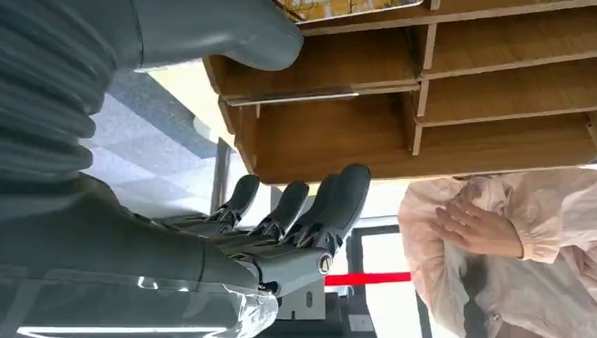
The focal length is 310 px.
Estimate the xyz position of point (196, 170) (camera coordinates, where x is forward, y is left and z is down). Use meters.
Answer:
(2.103, 0.700, 0.008)

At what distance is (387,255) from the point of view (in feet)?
10.70

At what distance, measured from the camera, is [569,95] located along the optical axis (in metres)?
0.15

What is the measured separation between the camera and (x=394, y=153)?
183mm

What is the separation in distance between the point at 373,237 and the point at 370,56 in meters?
3.42

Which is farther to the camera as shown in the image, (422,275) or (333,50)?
(422,275)

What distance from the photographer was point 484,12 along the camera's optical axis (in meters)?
0.12

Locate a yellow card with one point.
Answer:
(346, 8)

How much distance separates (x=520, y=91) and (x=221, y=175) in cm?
143.2

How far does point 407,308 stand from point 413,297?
0.14 metres

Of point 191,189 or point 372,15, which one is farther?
point 191,189

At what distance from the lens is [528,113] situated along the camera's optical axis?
0.501 feet

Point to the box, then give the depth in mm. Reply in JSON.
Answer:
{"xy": [423, 140], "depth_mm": 183}

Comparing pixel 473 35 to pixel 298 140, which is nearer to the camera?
pixel 473 35

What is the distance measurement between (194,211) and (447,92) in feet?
10.12

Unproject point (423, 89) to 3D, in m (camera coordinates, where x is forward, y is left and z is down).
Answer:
(0.148, -0.060, -0.038)

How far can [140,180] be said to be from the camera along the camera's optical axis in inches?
85.93

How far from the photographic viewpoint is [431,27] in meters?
0.13

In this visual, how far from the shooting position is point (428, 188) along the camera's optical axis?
0.82 metres
